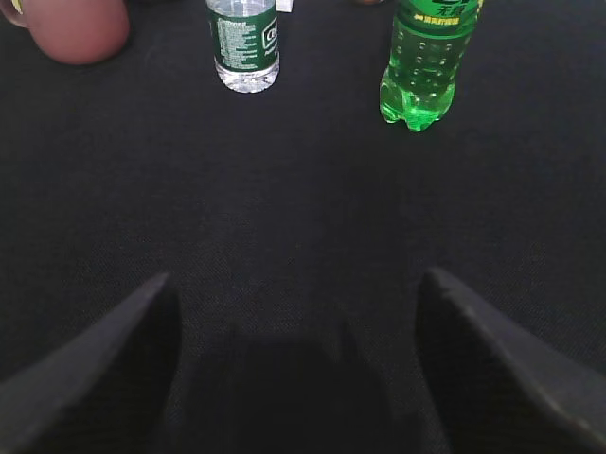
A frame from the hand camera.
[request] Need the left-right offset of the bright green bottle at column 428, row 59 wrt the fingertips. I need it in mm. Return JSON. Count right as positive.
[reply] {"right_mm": 83}
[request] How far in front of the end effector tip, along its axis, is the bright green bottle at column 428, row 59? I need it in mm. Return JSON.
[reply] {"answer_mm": 199}
